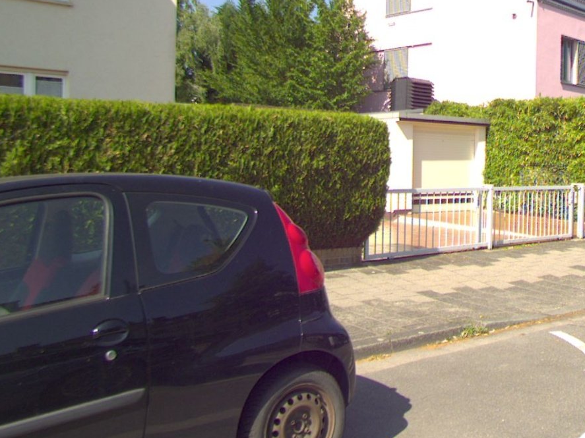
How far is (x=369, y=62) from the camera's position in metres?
25.0

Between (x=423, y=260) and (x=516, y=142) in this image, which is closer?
(x=423, y=260)

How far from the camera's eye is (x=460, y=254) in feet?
32.2

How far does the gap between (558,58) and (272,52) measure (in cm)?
1116

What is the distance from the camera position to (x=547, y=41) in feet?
67.2

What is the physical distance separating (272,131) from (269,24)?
18.5m

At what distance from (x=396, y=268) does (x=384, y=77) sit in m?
18.4

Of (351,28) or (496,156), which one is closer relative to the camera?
(496,156)

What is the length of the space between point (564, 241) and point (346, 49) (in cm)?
1532

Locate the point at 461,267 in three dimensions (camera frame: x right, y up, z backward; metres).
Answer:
(2.36, -0.67, -8.94)

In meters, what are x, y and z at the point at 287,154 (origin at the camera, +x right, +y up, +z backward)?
(-0.05, 0.74, -7.84)

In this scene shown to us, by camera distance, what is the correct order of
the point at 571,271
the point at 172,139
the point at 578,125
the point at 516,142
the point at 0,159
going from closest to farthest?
1. the point at 0,159
2. the point at 172,139
3. the point at 571,271
4. the point at 578,125
5. the point at 516,142

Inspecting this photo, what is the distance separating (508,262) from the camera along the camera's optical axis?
938 cm

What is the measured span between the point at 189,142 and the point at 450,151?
433 inches

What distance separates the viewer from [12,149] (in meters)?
6.46

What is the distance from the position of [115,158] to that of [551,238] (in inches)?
315

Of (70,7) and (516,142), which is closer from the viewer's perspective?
(70,7)

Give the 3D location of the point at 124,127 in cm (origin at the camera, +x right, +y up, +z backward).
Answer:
(-165, 90, -692)

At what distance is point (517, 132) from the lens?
643 inches

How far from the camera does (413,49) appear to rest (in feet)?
81.0

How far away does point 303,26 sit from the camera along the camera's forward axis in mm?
24586

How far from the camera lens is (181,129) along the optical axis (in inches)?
283

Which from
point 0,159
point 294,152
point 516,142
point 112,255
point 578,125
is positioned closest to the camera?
point 112,255
